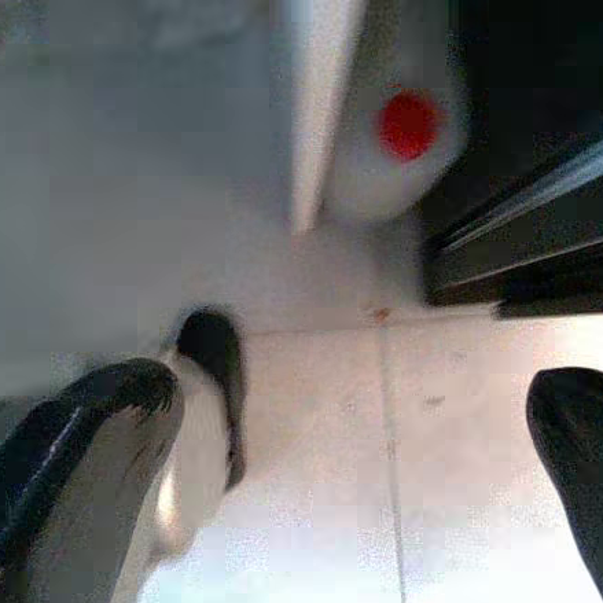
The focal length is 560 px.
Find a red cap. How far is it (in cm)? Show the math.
Position in the image: (403, 129)
Edge pixels: (393, 155), (423, 95)
Apparent size = √((423 − 393)² + (155 − 95)²) = 67 px
Actual size ≈ 4.4 cm
Distance from the camera = focal length × actual size ÷ apparent size = 560 × 4.4 ÷ 67 = 36.8 cm
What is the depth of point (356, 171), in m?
0.435
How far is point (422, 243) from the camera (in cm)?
60.4
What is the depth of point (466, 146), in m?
0.406
